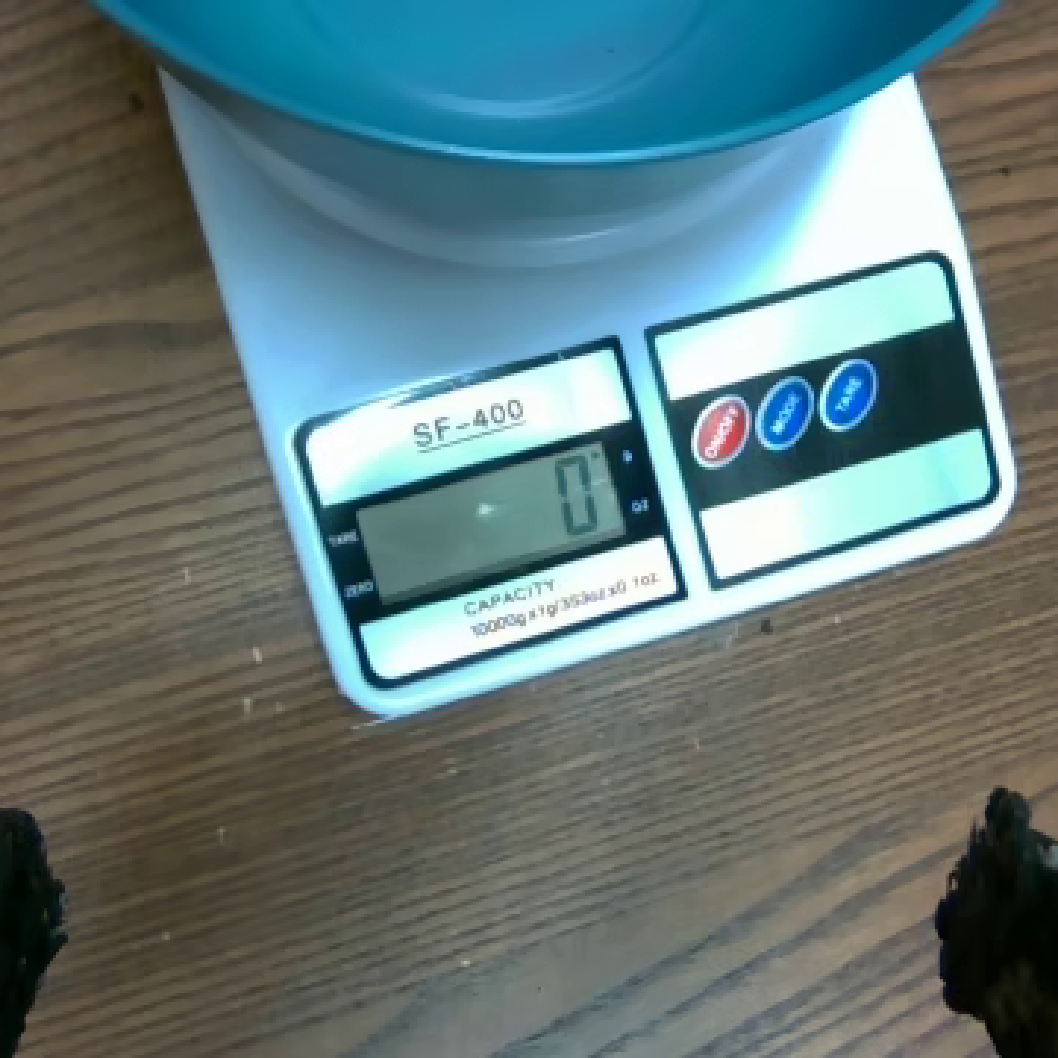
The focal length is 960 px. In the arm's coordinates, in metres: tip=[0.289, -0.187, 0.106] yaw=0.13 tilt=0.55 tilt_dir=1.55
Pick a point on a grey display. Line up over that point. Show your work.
Grey display: pixel (515, 515)
Spot straight below the gripper: (468, 729)
Gap right in the image ≈ 0.008 m
Gap up in the image ≈ 0.045 m
Image right, in the arm's axes = (cos(yaw), sin(yaw)) = (cos(0.13), sin(0.13)) = (0.992, 0.130)
Image up, in the arm's axes = (-sin(yaw), cos(yaw)) = (-0.130, 0.992)
Move = gap right * image right + gap up * image up = 0.008 * (0.992, 0.130) + 0.045 * (-0.130, 0.992) = (0.002, 0.046) m
Goal = tip + move = (0.289, -0.187) + (0.002, 0.046) = (0.291, -0.141) m
Length of the move = sqrt(0.002^2 + 0.046^2) = 0.046 m
Already lined up (within 0.02 m)? 0.046 >= 0.02, so no
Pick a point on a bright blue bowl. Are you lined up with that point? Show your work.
Bright blue bowl: pixel (551, 83)
Spot straight below the gripper: (468, 729)
Gap right in the image ≈ 0.013 m
Gap up in the image ≈ 0.132 m
Image right, in the arm's axes = (cos(yaw), sin(yaw)) = (cos(0.13), sin(0.13)) = (0.992, 0.130)
Image up, in the arm's axes = (-sin(yaw), cos(yaw)) = (-0.130, 0.992)
Move = gap right * image right + gap up * image up = 0.013 * (0.992, 0.130) + 0.132 * (-0.130, 0.992) = (-0.004, 0.133) m
Goal = tip + move = (0.289, -0.187) + (-0.004, 0.133) = (0.285, -0.054) m
Length of the move = sqrt((-0.004)^2 + 0.133^2) = 0.133 m
Lined up (within 0.02 m)? 0.133 >= 0.02, so no
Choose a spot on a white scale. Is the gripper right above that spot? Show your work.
White scale: pixel (615, 445)
Spot straight below the gripper: (468, 729)
Gap right in the image ≈ 0.028 m
Gap up in the image ≈ 0.060 m
Image right, in the arm's axes = (cos(yaw), sin(yaw)) = (cos(0.13), sin(0.13)) = (0.992, 0.130)
Image up, in the arm's axes = (-sin(yaw), cos(yaw)) = (-0.130, 0.992)
Move = gap right * image right + gap up * image up = 0.028 * (0.992, 0.130) + 0.060 * (-0.130, 0.992) = (0.020, 0.063) m
Goal = tip + move = (0.289, -0.187) + (0.020, 0.063) = (0.309, -0.124) m
Length of the move = sqrt(0.020^2 + 0.063^2) = 0.066 m
Lined up (within 0.02 m)? 0.066 >= 0.02, so no
